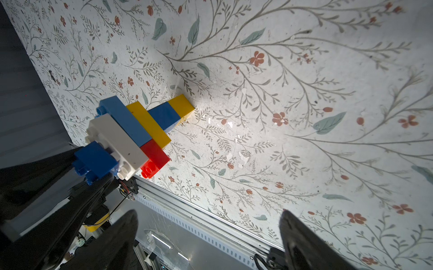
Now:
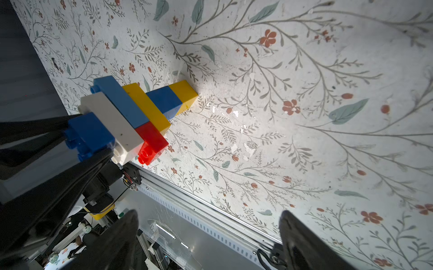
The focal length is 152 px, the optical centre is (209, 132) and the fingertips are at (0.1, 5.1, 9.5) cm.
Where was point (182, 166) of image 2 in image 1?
[179, 174]
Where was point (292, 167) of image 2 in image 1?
[283, 173]
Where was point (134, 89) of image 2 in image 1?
[137, 108]
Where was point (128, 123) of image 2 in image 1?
[134, 142]
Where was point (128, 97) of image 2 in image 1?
[132, 116]
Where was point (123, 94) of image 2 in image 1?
[127, 114]
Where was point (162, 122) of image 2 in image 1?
[163, 139]
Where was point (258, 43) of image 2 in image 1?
[249, 63]
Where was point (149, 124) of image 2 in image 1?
[152, 141]
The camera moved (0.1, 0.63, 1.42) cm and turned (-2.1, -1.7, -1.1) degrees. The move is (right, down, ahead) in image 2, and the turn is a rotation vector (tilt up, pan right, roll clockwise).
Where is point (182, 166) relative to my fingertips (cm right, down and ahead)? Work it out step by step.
Same point in image 1: (179, 174)
Lens distortion: small
Corrected for the turn = (179, 174) rotated by (2.1, 1.7, 1.1) degrees = (183, 167)
Disparity in x = 183 - 182 = 1 px, too small to triangulate
Depth by eye ≈ 34.8 cm
Right of the camera ≈ -6.3 cm
Down from the camera ≈ 7.3 cm
From the fingertips = (right, down, depth) - fingertips = (-6.3, 7.3, 34.8) - (0.1, 5.1, 9.5) = (-6.4, 2.2, 25.3) cm
Between the fingers? no
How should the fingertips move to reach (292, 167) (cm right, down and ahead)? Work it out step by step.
Same point in image 1: (283, 173)
Lens distortion: small
Corrected for the turn = (283, 173) rotated by (2.1, 1.7, 1.1) degrees = (287, 169)
Disparity in x = 287 - 292 = -5 px, too small to triangulate
Depth by eye ≈ 21.3 cm
Right of the camera ≈ 11.6 cm
Down from the camera ≈ 4.6 cm
From the fingertips = (right, down, depth) - fingertips = (11.6, 4.6, 21.3) - (0.1, 5.1, 9.5) = (11.5, -0.5, 11.8) cm
Between the fingers? no
